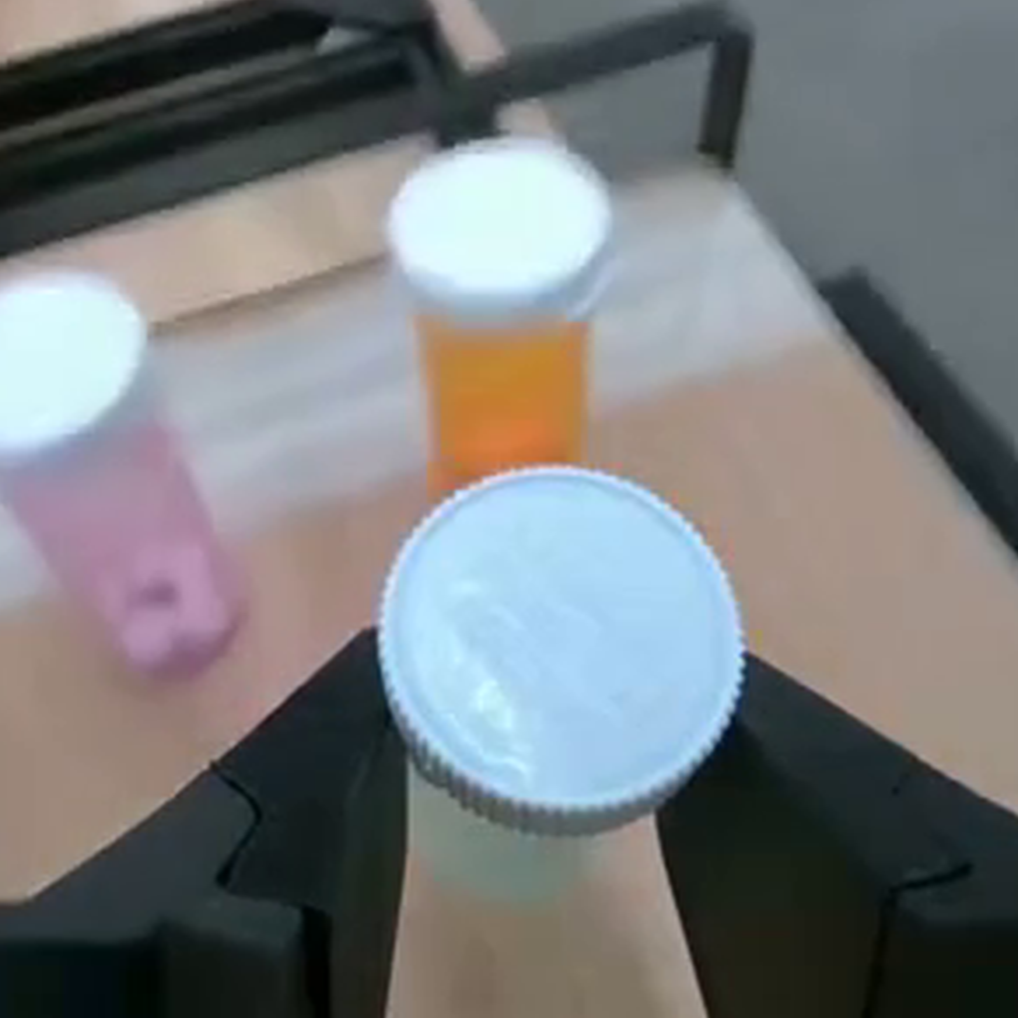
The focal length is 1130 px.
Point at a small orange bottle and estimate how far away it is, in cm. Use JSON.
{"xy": [495, 229], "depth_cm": 13.1}
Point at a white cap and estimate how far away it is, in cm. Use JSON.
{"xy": [557, 645], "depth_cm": 8.7}
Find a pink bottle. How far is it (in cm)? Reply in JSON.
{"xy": [36, 393], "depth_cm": 12.4}
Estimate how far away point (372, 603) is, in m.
0.173
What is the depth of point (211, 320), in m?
0.212
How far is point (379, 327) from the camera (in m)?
0.206
